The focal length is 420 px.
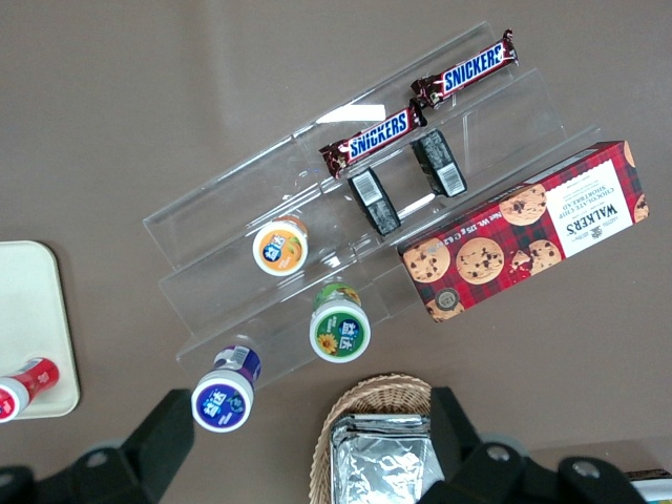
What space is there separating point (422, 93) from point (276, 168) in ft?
0.683

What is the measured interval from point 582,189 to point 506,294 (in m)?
0.237

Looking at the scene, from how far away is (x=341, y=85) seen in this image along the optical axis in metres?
0.548

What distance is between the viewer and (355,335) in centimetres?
37.0

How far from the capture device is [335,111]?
0.551 metres

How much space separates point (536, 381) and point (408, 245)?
14.03 inches

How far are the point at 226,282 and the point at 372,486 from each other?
0.339 meters

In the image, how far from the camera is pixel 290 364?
529 mm

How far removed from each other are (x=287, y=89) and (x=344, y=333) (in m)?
0.344

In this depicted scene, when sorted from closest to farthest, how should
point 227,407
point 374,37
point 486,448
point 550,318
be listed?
1. point 486,448
2. point 227,407
3. point 374,37
4. point 550,318

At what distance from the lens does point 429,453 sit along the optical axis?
1.859 feet

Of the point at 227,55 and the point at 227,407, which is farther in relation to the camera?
the point at 227,55

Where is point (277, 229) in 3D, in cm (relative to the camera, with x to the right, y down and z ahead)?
(-6.2, -1.9, 39.9)

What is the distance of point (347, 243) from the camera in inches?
23.05

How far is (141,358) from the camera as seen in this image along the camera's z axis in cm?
61.1

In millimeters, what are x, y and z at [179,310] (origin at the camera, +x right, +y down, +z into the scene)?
(-231, 87, 589)

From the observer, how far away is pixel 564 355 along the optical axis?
2.048 feet

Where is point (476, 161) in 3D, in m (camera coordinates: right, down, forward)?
(0.181, -0.119, 0.564)

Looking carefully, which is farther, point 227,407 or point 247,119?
point 247,119

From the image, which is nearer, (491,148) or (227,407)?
(227,407)

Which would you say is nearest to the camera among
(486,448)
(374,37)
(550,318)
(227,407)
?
(486,448)

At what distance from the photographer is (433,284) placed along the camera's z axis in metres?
0.418

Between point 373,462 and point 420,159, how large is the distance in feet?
1.319
